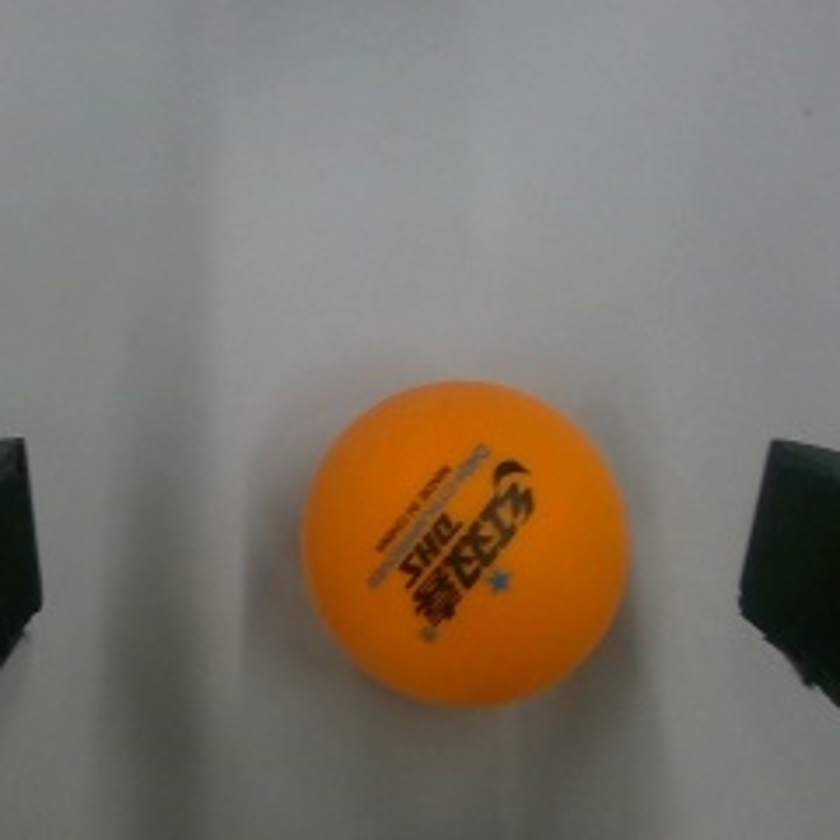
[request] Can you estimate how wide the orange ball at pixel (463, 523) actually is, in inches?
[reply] Approximately 1.4 inches
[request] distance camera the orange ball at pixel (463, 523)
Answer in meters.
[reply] Approximately 0.080 meters
